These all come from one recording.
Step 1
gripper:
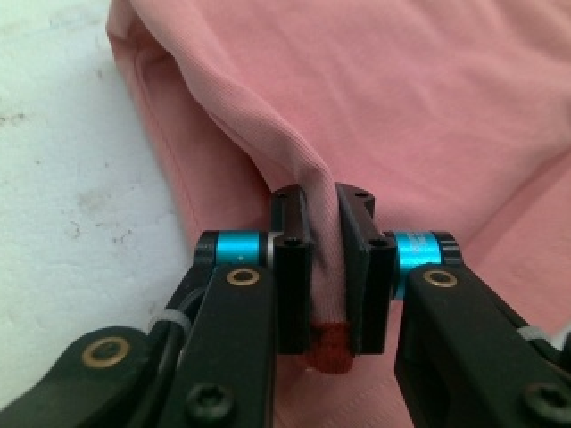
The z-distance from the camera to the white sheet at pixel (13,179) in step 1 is 124 mm.
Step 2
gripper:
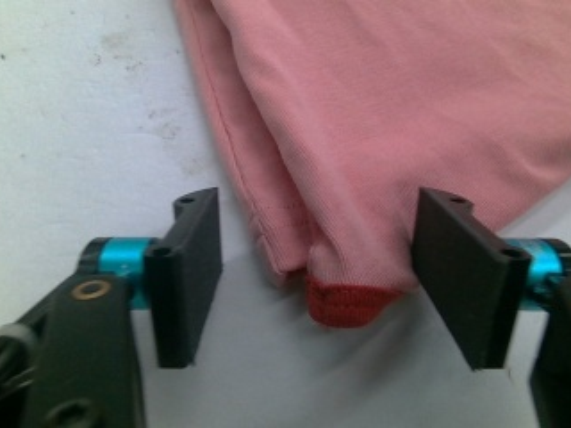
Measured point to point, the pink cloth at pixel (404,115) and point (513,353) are 71 mm apart.
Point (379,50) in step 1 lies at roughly 172 mm from the camera.
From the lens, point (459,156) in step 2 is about 103 mm away.
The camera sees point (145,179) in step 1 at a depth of 130 mm.
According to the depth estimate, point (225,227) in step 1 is 112 mm from the camera.
